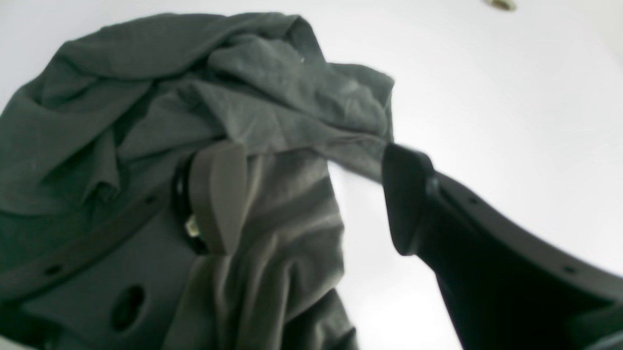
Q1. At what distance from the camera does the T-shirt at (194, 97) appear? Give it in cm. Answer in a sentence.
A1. The depth of the T-shirt at (194, 97) is 20.2 cm.

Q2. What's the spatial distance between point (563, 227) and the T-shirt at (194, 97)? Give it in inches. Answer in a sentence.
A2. As the crow flies, point (563, 227) to the T-shirt at (194, 97) is 13.7 in.

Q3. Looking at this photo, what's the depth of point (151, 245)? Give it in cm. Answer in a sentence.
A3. The estimated depth of point (151, 245) from the camera is 6.7 cm.

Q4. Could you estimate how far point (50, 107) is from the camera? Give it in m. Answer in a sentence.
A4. The range from the camera to point (50, 107) is 0.192 m.

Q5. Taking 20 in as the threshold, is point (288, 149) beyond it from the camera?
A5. No.

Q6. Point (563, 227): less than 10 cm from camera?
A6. No.

